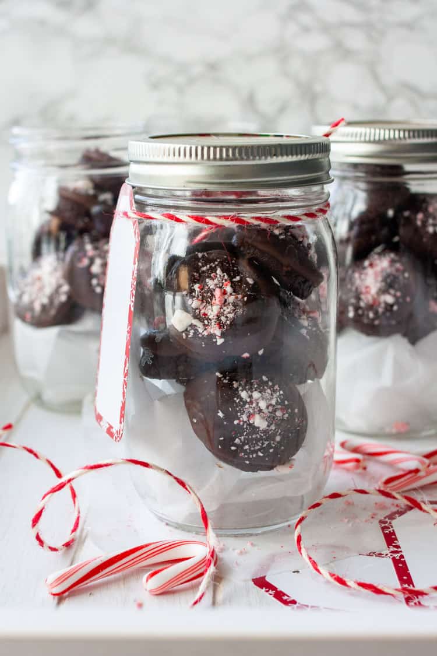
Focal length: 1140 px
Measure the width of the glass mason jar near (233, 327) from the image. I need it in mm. 88 mm
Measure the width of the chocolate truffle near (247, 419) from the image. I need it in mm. 55 mm
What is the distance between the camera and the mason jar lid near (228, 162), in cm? 47.2 cm
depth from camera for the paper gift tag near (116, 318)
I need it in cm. 51.4 cm
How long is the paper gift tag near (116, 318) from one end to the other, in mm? 113 mm
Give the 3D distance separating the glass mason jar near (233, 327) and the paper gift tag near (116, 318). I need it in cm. 5.9 cm
